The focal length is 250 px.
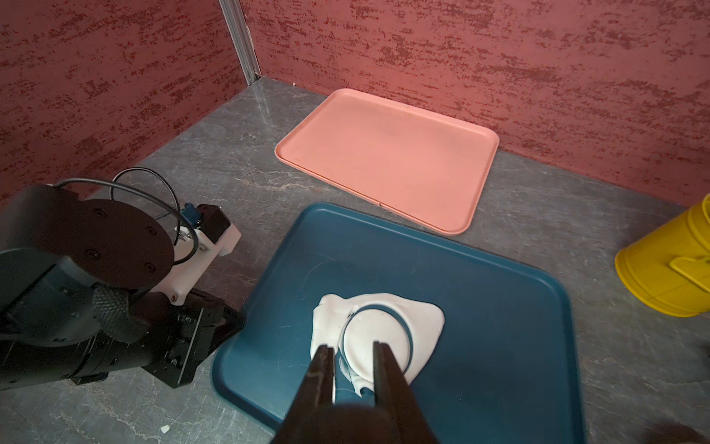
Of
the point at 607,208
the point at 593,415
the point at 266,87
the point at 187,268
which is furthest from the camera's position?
the point at 266,87

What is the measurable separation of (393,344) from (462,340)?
0.271 ft

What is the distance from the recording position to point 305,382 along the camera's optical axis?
0.244ft

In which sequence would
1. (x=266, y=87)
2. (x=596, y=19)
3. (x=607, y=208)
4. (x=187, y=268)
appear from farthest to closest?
(x=266, y=87), (x=607, y=208), (x=596, y=19), (x=187, y=268)

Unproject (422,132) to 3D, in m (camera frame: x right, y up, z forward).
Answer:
(0.150, 0.163, 0.516)

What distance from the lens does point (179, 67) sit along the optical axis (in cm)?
57.4

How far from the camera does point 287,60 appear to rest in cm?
65.1

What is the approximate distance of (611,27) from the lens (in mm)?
327

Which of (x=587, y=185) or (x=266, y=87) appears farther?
(x=266, y=87)

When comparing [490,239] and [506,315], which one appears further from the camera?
[490,239]

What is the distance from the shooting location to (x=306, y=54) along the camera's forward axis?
1.997 feet

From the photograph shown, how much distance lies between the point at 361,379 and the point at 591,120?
1.664 feet

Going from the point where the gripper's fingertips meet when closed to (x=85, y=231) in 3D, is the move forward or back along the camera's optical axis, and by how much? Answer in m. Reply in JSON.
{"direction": "forward", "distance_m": 0.037}

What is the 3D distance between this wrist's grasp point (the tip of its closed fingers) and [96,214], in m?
0.163

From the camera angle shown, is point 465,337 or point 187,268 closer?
point 187,268

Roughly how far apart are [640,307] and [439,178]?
0.296 m

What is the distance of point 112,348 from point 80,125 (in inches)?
20.06

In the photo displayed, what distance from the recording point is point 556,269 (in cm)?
34.3

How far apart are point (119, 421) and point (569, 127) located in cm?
73.2

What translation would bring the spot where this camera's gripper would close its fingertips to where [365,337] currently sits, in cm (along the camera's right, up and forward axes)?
(1.7, -8.1, 19.9)

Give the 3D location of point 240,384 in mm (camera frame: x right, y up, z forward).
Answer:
(-124, -175, 279)

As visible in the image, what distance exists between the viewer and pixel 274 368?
11.24 inches

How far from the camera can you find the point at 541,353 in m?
0.283

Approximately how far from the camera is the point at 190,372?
20.8 cm

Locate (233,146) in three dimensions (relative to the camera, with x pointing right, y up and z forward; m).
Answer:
(-0.246, 0.139, 0.524)

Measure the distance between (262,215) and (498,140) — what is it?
1.487 ft

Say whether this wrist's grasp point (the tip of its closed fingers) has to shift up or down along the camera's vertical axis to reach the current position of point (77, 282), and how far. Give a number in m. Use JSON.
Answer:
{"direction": "up", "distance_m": 0.020}
